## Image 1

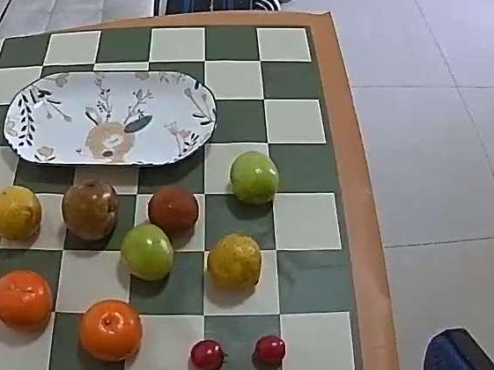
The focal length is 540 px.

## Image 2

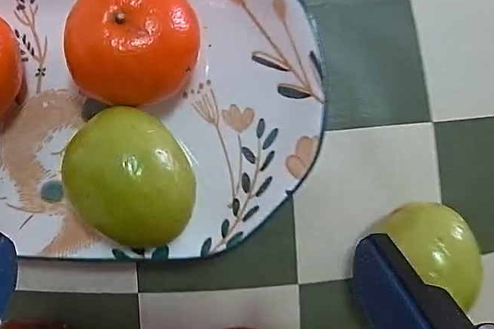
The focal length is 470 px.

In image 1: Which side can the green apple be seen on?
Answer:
Left.
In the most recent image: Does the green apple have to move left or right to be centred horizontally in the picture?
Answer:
Right.
